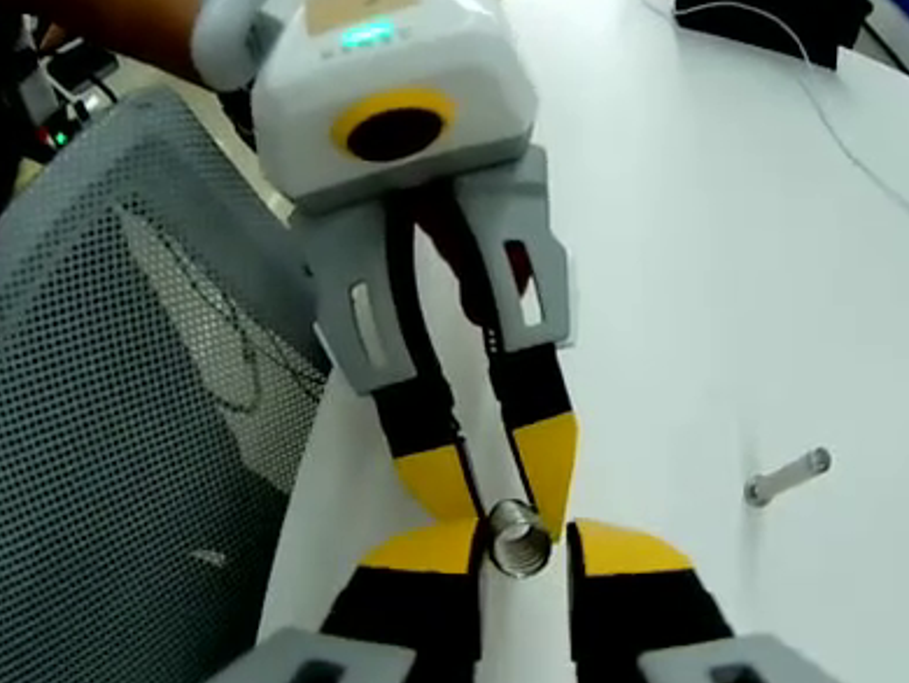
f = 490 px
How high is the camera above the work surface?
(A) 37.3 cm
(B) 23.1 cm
B
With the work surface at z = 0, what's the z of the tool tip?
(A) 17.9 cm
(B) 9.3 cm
B
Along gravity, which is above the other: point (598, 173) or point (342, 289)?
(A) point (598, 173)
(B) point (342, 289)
B
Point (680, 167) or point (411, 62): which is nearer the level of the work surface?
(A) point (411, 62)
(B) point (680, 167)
B
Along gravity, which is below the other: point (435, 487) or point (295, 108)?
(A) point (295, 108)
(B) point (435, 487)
B
